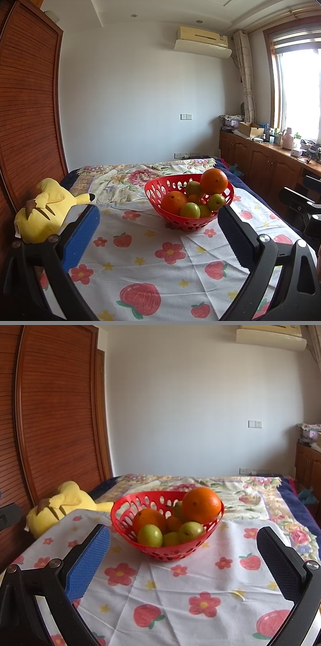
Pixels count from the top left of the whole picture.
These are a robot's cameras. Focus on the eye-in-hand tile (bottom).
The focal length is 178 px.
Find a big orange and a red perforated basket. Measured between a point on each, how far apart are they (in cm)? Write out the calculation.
Big orange: at (201, 505), depth ≈ 33.2 cm
Red perforated basket: at (128, 506), depth ≈ 42.7 cm
Gap in the image plane ≈ 17.4 cm
Depth gap = 42.7 - 33.2 = 9.5 cm
Total distance = √(gap in the image plane² + depth gap²) = √(17.4² + 9.5²) = 19.8 cm
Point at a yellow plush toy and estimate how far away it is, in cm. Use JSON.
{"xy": [64, 506], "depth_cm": 69.8}
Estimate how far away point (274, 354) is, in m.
1.603
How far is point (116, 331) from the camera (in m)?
1.792
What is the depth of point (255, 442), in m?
2.040
